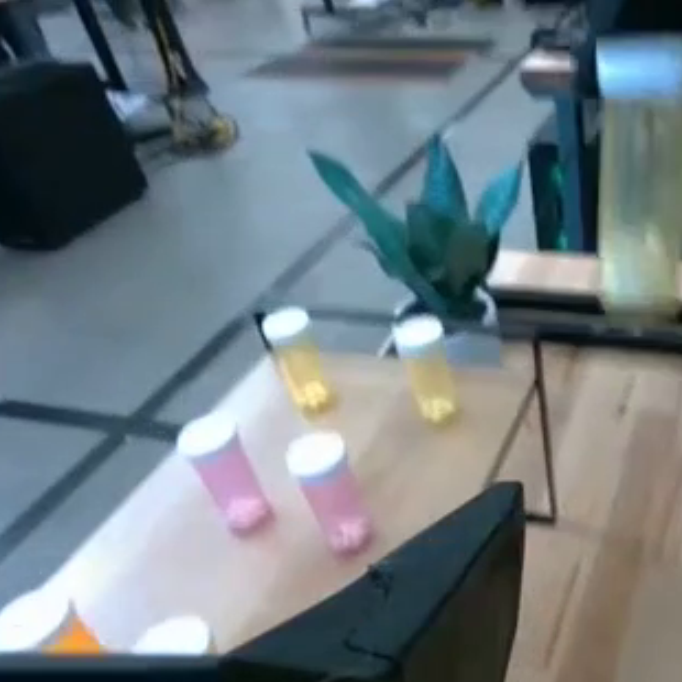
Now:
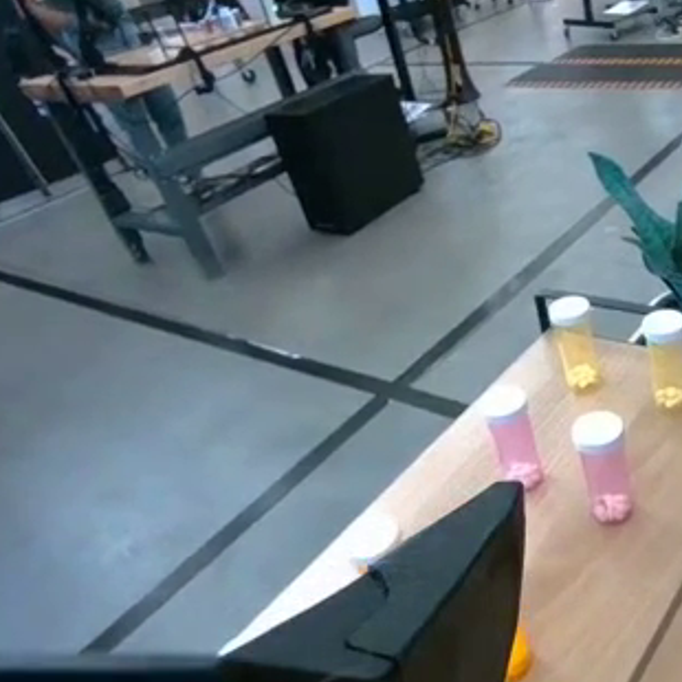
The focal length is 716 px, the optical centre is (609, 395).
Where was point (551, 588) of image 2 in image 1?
hidden
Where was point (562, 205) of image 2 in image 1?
[317, 208]
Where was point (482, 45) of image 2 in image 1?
[207, 31]
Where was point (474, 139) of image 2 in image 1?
[206, 137]
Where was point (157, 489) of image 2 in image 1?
out of view
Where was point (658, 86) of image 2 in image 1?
[412, 81]
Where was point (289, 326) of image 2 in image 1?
out of view
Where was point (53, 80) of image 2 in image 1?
out of view
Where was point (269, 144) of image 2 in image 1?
out of view
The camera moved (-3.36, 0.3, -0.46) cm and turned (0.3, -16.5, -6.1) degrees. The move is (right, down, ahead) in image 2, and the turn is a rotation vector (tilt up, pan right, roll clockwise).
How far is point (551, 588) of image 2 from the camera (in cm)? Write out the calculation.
Same point in image 1: hidden, so can't triangulate
Depth ~ 36.4 cm
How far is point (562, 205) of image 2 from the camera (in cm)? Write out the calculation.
Same point in image 1: (317, 208)
Lens distortion: small
With the camera's turn undone = (317, 208) rotated by (-0.3, 16.5, 6.1) degrees = (557, 207)
Disparity in x = 557 - 562 = -5 px, too small to triangulate
Depth ~ 327.2 cm
